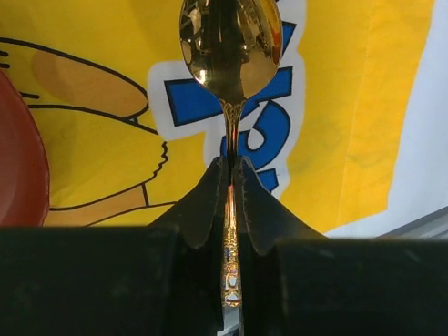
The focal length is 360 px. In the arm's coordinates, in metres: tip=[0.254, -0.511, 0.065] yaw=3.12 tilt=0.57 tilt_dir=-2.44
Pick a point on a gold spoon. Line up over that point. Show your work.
Gold spoon: pixel (231, 26)
Where the gripper would land: (198, 122)
Gap right in the image: about -0.001 m
Gap up in the image: about 0.059 m
Image right, in the arm's axes = (cos(yaw), sin(yaw)) = (cos(3.12), sin(3.12)) = (-1.000, 0.022)
Image up, in the arm's axes = (-sin(yaw), cos(yaw)) = (-0.022, -1.000)
Move = gap right * image right + gap up * image up = -0.001 * (-1.000, 0.022) + 0.059 * (-0.022, -1.000) = (0.000, -0.059) m
Goal = tip + move = (0.254, -0.511) + (0.000, -0.059) = (0.254, -0.570) m
Length of the move = sqrt(0.000^2 + (-0.059)^2) = 0.059 m
Lined up before moving (within 0.02 m)? 0.059 >= 0.02, so no
